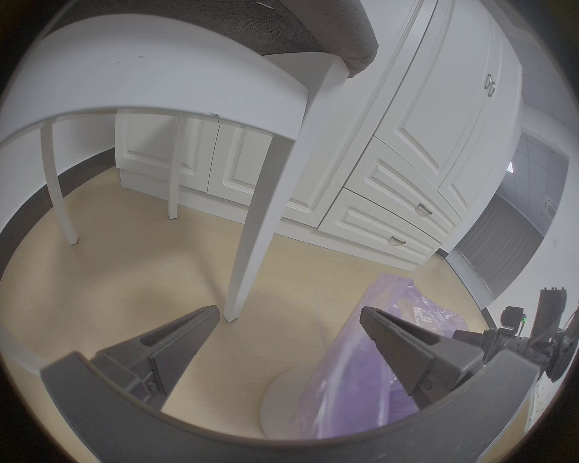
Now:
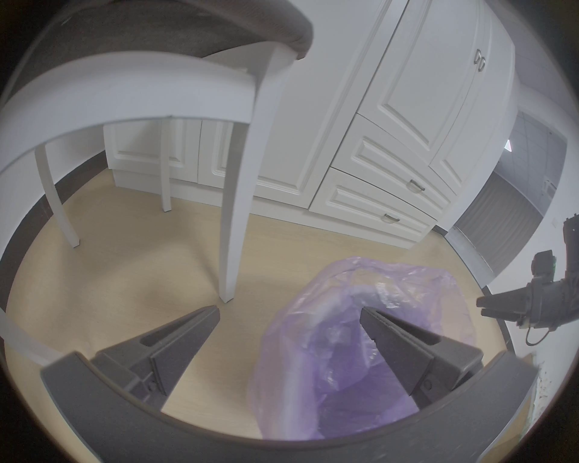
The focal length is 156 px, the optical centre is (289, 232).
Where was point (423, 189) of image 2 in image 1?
[431, 213]
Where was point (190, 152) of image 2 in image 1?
[203, 161]
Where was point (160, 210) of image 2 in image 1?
[166, 217]
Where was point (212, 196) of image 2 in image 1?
[220, 207]
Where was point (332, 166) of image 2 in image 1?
[345, 187]
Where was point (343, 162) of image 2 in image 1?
[357, 183]
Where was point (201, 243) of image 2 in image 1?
[206, 256]
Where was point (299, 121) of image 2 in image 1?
[317, 140]
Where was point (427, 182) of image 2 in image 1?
[434, 206]
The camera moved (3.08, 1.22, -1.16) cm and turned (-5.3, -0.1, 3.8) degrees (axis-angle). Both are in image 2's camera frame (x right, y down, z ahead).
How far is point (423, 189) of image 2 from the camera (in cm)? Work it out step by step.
Same point in image 1: (431, 213)
Lens distortion: too large to triangulate
Estimated depth ≈ 53.3 cm
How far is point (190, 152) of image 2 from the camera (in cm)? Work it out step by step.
Same point in image 1: (203, 161)
Lens distortion: too large to triangulate
Estimated depth ≈ 39.1 cm
